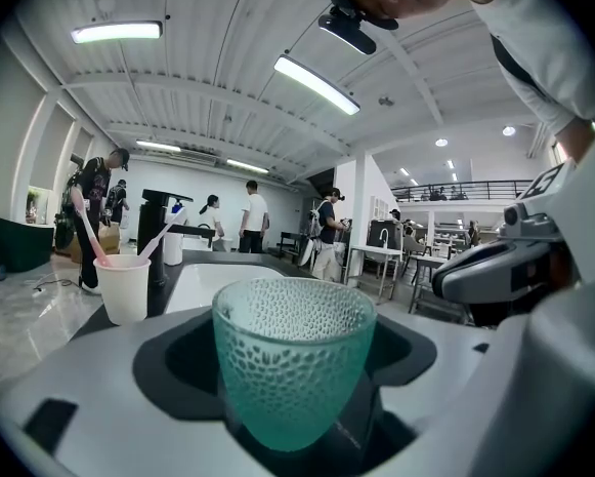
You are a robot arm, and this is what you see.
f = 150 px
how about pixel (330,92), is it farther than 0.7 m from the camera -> yes
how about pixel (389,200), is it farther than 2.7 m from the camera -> yes
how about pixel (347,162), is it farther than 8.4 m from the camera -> no
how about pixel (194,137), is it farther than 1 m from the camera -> yes
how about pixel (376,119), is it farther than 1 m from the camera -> yes
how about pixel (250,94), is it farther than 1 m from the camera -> yes
